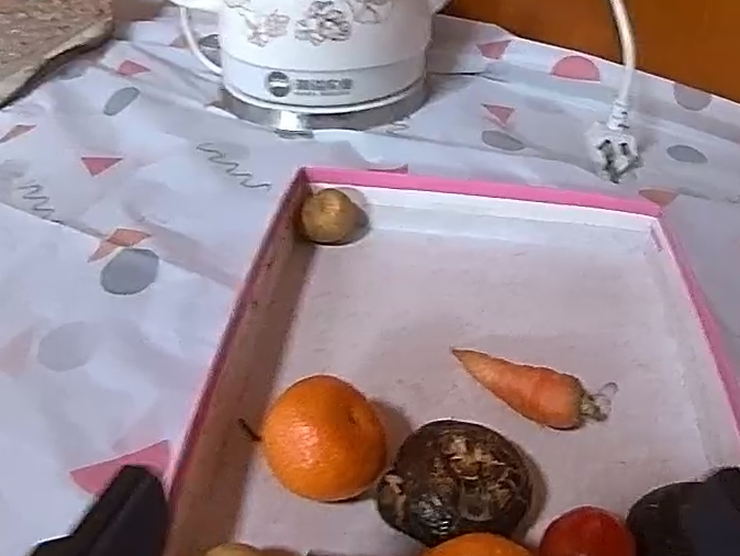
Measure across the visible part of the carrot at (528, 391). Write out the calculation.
Real span ≈ 5.8 cm
Edges: (470, 376), (609, 414)
Span in the image = √((609 - 470)² + (414 - 376)²) = 144 px
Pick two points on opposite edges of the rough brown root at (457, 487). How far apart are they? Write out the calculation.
Real span ≈ 4.8 cm
Edges: (397, 452), (526, 528)
Span in the image = √((526 - 397)² + (528 - 452)²) = 150 px
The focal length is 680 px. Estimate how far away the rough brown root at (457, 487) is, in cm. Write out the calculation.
Distance = focal length · real span / span in the image = 680 · 4.8 / 150 = 21.8 cm
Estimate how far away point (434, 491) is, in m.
0.198
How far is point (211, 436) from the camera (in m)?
0.214
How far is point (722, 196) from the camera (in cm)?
41.9
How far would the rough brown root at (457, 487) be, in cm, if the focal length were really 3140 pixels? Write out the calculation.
Distance = focal length · real span / span in the image = 3140 · 4.8 / 150 = 100.5 cm
